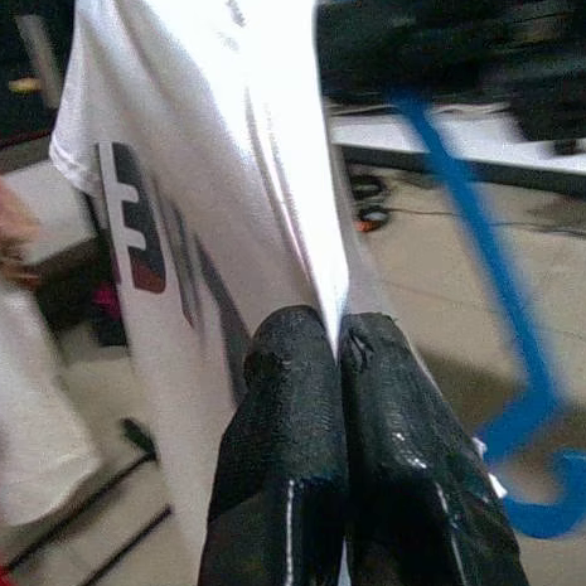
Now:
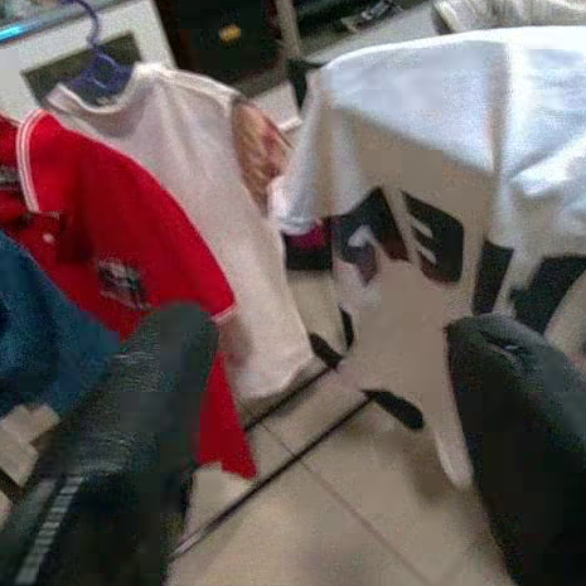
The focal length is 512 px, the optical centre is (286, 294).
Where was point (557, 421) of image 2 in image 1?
on the gripper
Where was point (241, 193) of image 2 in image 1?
out of view
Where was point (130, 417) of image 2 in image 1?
on the gripper
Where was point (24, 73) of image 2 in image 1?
out of view
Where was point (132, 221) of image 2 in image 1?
out of view
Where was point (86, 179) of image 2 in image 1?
out of view
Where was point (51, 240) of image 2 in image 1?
out of view
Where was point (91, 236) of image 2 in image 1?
out of view
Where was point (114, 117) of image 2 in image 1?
out of view
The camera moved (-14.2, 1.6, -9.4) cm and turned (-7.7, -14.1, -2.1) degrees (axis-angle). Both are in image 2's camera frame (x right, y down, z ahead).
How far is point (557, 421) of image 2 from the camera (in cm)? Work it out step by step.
Same point in image 1: it moves with the camera, so can't triangulate
Depth by eye ≈ 6.5 cm
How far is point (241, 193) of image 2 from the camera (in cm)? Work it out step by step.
Same point in image 1: out of view, so can't triangulate
Depth by eye ≈ 70.7 cm
